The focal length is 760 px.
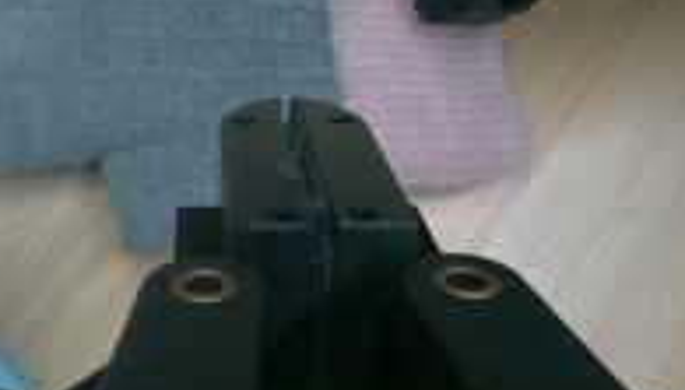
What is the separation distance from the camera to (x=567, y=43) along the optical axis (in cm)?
25.0

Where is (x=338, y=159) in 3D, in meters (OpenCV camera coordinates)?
(-0.001, -0.005, 0.102)

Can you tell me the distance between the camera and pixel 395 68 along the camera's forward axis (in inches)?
8.76

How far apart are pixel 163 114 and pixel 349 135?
0.338 feet

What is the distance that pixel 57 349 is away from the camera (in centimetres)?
19.4

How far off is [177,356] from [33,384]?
0.145 metres

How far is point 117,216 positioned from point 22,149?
0.031m

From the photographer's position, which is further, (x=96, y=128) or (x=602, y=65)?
(x=602, y=65)

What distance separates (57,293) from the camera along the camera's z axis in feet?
0.645

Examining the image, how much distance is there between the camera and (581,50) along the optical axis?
25.1 cm

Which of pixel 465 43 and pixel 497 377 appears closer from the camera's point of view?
pixel 497 377

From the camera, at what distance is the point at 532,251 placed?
0.769 feet

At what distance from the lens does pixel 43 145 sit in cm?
19.4

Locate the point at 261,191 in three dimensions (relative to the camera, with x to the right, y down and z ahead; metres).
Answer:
(-0.010, 0.000, 0.094)

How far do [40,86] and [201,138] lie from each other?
0.046 m

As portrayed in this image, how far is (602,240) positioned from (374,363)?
16.9cm

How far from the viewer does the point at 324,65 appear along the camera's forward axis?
0.714ft

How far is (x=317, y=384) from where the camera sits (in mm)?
90

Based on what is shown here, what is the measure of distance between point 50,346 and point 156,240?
4.0 cm

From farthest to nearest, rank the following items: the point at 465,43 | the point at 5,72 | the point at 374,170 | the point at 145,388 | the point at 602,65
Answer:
the point at 602,65, the point at 465,43, the point at 5,72, the point at 374,170, the point at 145,388

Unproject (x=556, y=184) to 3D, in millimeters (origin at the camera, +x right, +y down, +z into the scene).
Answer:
(63, -3, 240)

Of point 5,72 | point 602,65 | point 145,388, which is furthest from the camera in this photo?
point 602,65

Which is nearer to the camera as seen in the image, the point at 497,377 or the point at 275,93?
the point at 497,377
